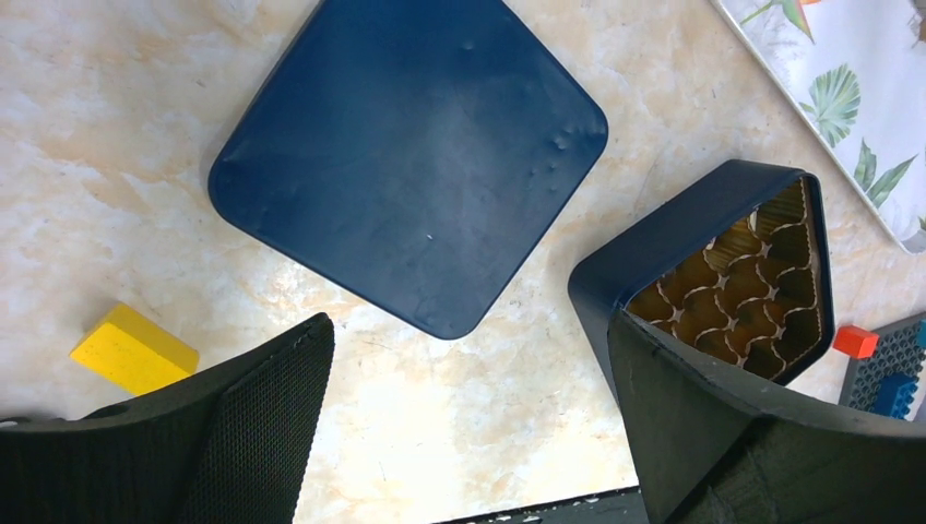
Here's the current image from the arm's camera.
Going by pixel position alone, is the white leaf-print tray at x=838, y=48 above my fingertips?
yes

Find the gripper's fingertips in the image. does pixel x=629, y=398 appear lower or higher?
lower

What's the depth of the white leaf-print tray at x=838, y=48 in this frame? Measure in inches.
14.4 inches

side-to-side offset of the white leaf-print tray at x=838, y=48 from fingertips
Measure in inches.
11.3 inches right

